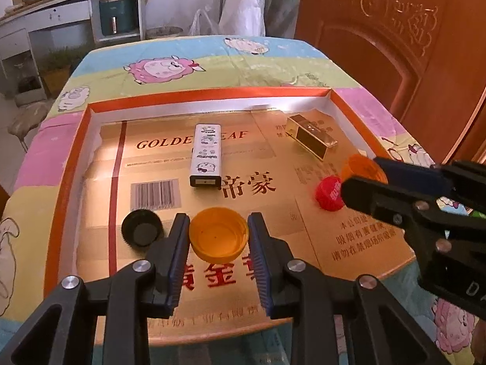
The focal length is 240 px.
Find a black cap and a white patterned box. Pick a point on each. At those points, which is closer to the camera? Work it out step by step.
Black cap: pixel (142, 229), depth ~ 15.5 cm
White patterned box: pixel (206, 154), depth ~ 20.3 cm
Comparison: 15.5 < 20.3
Closer: black cap
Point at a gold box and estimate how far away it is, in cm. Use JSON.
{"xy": [312, 135], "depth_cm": 22.3}
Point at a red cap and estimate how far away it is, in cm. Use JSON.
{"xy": [328, 196], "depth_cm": 18.1}
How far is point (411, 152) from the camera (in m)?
0.26
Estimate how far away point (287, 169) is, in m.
0.21
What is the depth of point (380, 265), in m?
0.15
